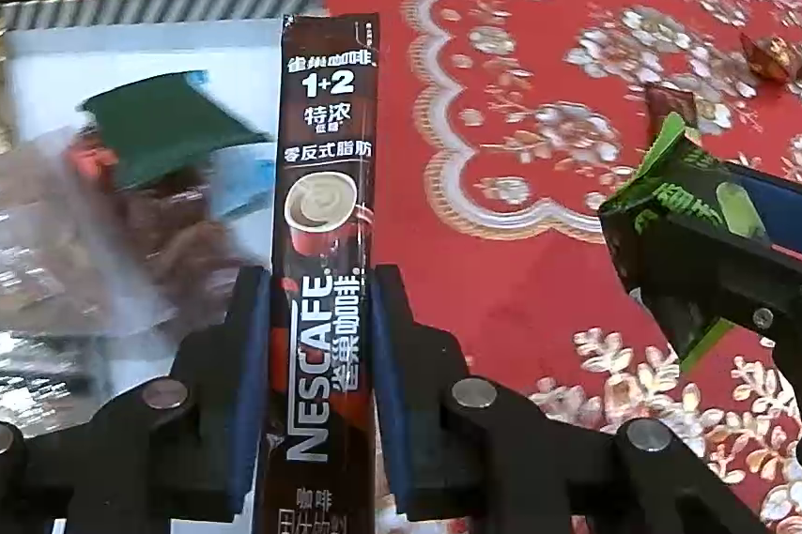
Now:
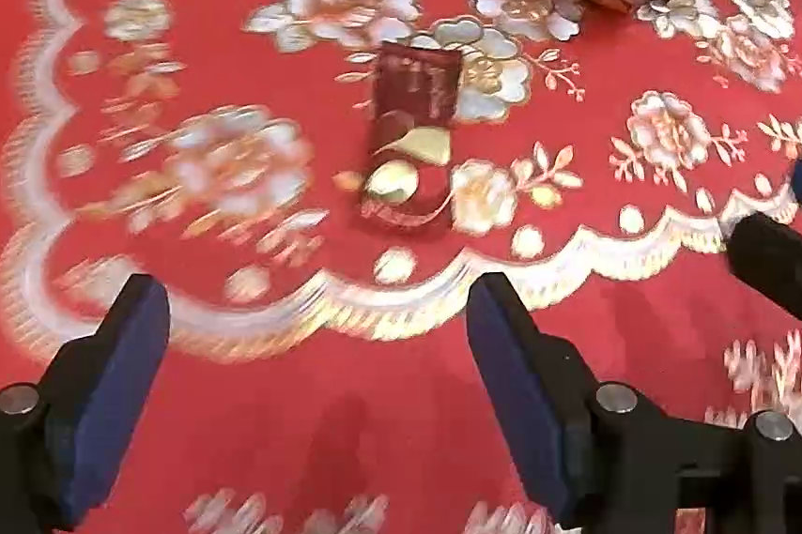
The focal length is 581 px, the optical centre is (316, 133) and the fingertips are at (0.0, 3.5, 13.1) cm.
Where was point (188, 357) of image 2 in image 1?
[570, 238]
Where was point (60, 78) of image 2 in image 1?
[446, 67]
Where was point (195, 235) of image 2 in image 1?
[562, 169]
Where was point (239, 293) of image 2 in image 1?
[592, 206]
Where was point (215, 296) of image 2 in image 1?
[579, 206]
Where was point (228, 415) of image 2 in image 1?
[595, 278]
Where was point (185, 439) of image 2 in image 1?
[569, 290]
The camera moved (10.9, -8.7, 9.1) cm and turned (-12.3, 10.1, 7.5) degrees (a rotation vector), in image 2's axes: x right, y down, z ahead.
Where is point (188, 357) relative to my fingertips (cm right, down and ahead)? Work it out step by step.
In image 1: (570, 238)
Lens distortion: noticeable, but triangulation still works here
Corrected for the turn = (570, 238) rotated by (12.3, -10.1, -7.5) degrees = (456, 85)
Disparity in y = 85 - 357 = -272 px
Pixels from centre = 85 - 133 = -48 px
Depth = (focal length * move down - pixels from centre * move ahead) / disparity = (581 * (-8.7) - (-48) * 9.1) / (-272) = (-5054.7 - (-436.8)) / (-272) = -4617.9 / (-272) = 17.0 cm
Right of the camera ≈ -4.0 cm
Down from the camera ≈ 7.0 cm
From the fingertips = (right, down, depth) - fingertips = (-4.0, 7.0, 17.0) - (0.0, 3.5, 13.1) = (-4.0, 3.5, 3.9) cm
If I closed now, would that point be between the fingertips? no
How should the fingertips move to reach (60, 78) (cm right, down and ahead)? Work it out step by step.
In image 1: (446, 67)
Lens distortion: too large to triangulate
Estimated depth ≈ 21.4 cm
Right of the camera ≈ -10.2 cm
Down from the camera ≈ -2.2 cm
From the fingertips = (right, down, depth) - fingertips = (-10.2, -2.2, 21.4) - (0.0, 3.5, 13.1) = (-10.2, -5.7, 8.3) cm
If I closed now, would that point be between the fingertips? no
